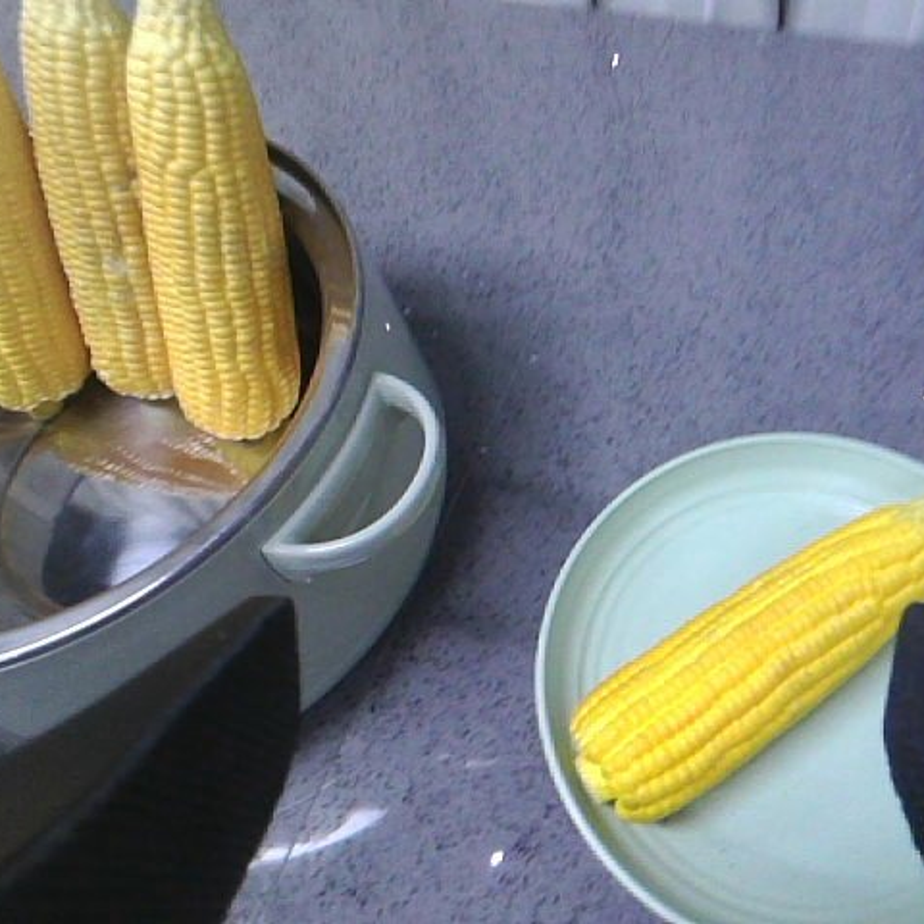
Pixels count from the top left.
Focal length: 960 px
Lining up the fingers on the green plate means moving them 3 inches to the right and 7 inches down.
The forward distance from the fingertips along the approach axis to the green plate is 6 inches.
